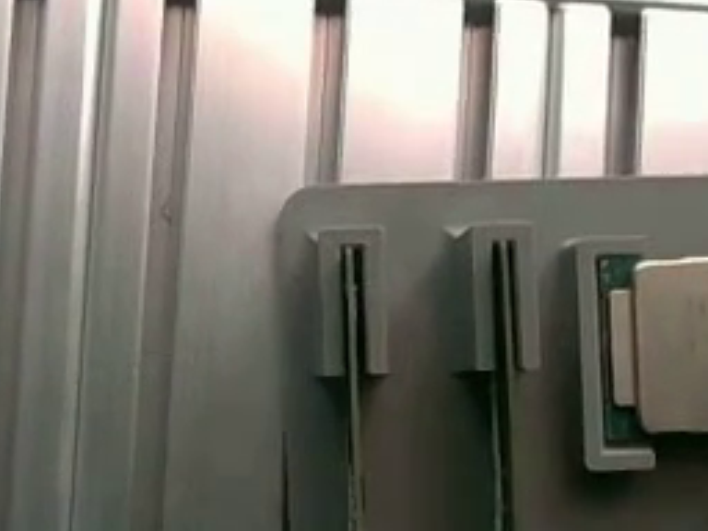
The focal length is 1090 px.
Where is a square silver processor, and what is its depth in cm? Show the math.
Pixel: (706, 330)
Opposite edges: (697, 258), (707, 432)
Apparent span = sqrt((707 - 697)**2 + (432 - 258)**2) = 174 px
Physical span ~ 4.3 cm
Depth = focal length * physical span / apparent span = 1090 * 4.3 / 174 = 26.9 cm
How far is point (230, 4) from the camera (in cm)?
28.7
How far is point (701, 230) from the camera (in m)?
0.28
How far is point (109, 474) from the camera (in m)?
0.28
